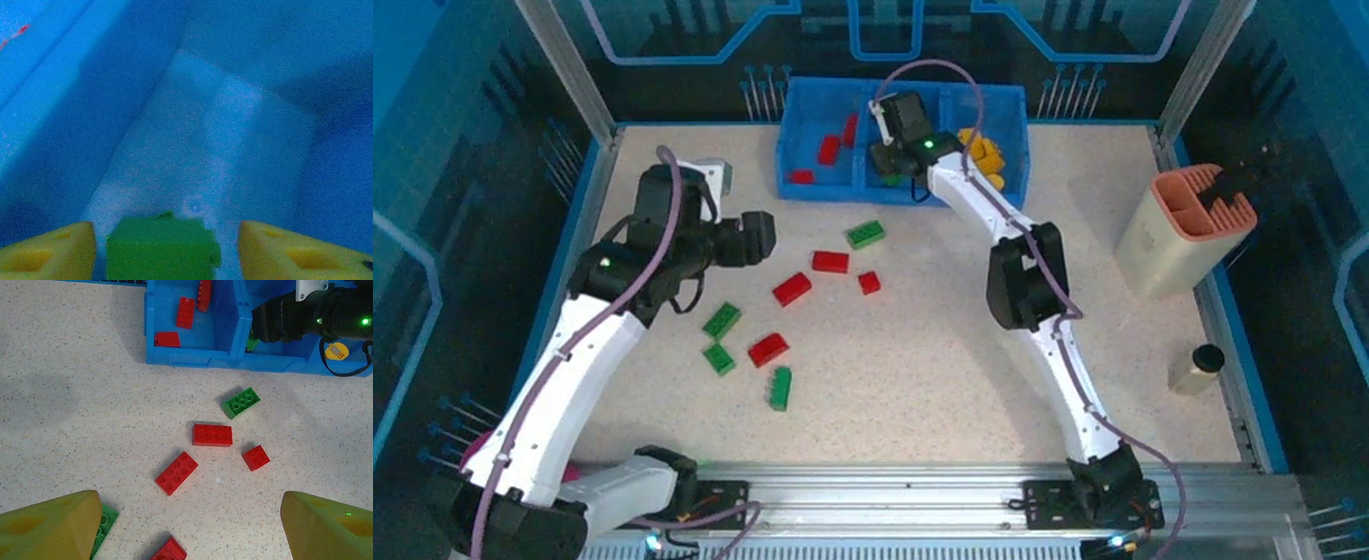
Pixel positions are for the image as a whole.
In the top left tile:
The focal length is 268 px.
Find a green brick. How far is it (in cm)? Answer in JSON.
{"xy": [162, 262], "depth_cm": 9.1}
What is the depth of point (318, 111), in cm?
19.7
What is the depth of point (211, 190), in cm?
17.9
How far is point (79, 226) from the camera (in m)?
0.084
